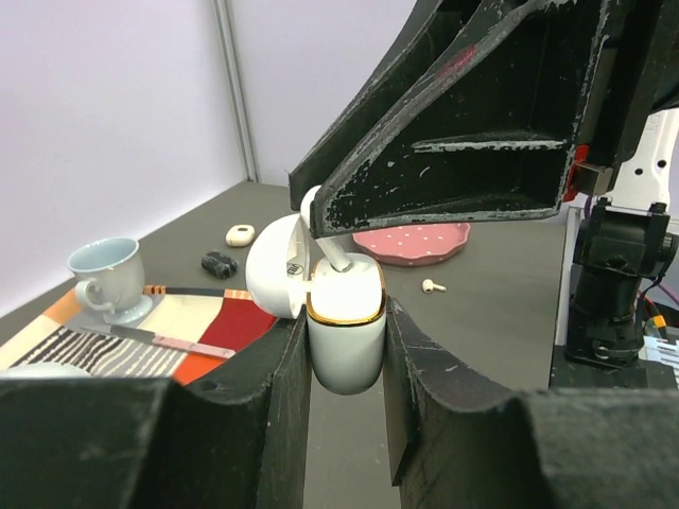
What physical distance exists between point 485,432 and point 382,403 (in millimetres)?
402

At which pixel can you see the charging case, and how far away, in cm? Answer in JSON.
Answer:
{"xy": [347, 339], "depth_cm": 10.9}

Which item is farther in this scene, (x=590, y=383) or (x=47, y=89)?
(x=47, y=89)

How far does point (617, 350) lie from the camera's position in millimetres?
434

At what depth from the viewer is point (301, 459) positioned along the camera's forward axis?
108 mm

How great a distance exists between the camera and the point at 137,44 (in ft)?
2.403

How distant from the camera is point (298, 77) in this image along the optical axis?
87.8cm

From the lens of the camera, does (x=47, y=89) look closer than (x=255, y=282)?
No

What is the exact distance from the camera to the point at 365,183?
4.78 inches

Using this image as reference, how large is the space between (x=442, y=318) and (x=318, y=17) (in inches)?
24.81

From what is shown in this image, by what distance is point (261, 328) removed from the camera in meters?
0.519

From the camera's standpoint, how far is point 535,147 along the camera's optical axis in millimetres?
124

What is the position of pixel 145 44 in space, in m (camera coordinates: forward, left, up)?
(0.747, 0.363, 0.385)

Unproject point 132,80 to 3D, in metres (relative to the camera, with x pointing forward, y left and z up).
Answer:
(0.736, 0.382, 0.314)

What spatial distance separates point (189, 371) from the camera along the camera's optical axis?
1.538 ft

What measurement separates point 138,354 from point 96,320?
10.8cm

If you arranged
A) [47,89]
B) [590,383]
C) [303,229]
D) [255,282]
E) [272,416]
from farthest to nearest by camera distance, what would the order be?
[47,89], [590,383], [303,229], [255,282], [272,416]

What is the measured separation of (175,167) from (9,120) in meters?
0.301
